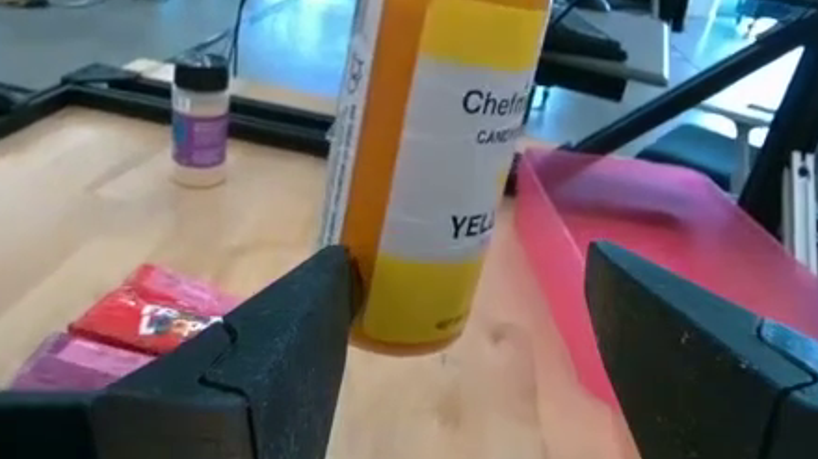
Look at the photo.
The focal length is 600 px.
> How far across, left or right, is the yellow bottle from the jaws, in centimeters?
0.6 cm to the left.
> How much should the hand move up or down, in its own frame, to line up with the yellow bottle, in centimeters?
2.8 cm up.
